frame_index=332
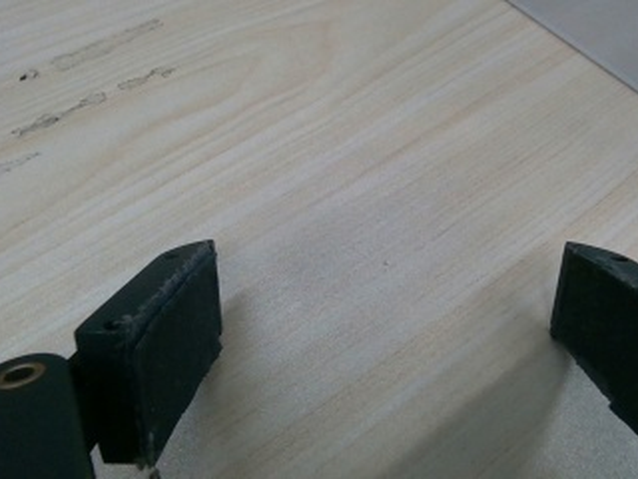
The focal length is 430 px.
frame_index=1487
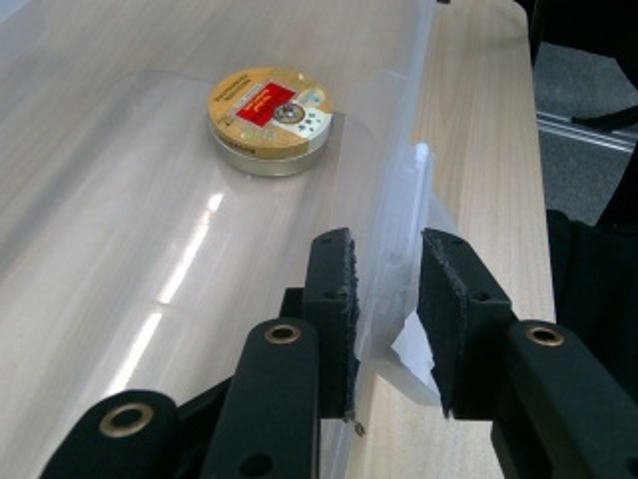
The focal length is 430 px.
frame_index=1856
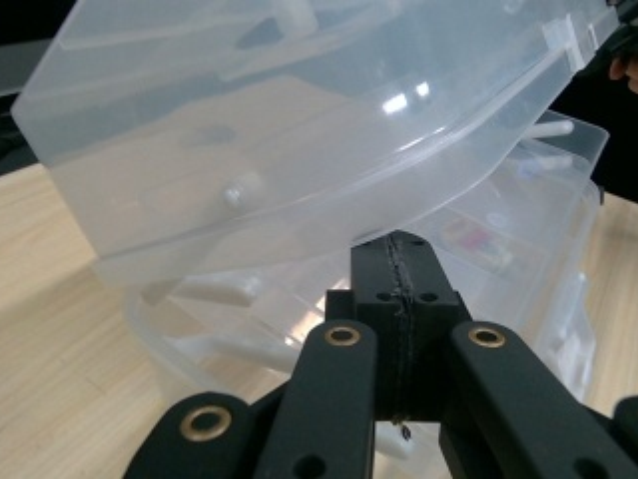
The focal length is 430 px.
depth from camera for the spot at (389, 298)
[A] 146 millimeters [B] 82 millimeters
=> [B] 82 millimeters
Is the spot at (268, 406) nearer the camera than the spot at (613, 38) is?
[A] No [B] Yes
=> [B] Yes
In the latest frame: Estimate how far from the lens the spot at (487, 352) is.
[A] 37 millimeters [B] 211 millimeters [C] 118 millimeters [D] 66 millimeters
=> [D] 66 millimeters
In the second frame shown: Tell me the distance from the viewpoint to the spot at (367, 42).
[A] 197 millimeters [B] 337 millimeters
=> [B] 337 millimeters
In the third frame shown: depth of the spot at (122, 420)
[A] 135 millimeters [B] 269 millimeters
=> [B] 269 millimeters
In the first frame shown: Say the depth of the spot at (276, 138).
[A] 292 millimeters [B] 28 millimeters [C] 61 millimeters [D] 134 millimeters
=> [D] 134 millimeters
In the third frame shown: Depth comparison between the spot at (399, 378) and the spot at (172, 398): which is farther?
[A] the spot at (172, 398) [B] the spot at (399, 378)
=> [A] the spot at (172, 398)
